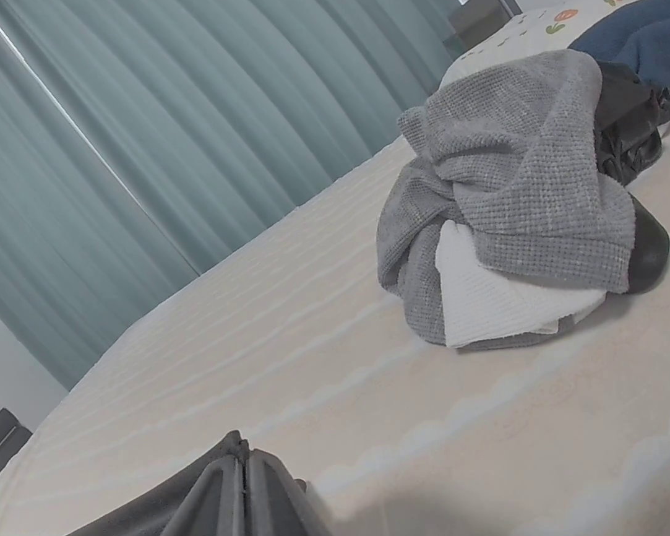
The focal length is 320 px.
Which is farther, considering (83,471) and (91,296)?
(91,296)

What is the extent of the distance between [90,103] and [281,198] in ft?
3.472

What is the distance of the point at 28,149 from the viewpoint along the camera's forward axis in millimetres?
1150

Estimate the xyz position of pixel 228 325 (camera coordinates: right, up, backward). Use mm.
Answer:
(-176, -97, -512)

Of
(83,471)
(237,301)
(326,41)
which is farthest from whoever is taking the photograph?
(326,41)

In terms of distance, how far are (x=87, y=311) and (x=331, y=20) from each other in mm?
2000

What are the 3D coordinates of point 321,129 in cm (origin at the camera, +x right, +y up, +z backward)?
(-3.8, 60.0, -136.7)

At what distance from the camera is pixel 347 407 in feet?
0.722

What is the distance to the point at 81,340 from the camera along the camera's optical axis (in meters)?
1.526

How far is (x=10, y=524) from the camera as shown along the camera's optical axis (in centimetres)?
24.6

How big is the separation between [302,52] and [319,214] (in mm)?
902

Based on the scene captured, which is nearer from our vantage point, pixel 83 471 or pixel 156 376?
pixel 83 471

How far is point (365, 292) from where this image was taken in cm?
35.1

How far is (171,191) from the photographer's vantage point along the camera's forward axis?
136.9cm

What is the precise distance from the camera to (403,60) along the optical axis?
52.03 inches

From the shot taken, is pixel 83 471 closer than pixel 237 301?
Yes

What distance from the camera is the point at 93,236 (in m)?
1.393

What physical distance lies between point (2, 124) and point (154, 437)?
2.011 m

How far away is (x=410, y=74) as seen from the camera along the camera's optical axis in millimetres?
1342

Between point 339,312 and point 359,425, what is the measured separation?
6.06 inches

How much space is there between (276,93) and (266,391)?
133.8cm

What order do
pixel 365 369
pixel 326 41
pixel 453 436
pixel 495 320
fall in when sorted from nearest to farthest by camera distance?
pixel 453 436 → pixel 495 320 → pixel 365 369 → pixel 326 41

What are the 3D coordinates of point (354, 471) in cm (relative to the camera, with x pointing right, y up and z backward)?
(1.7, -11.7, -17.1)
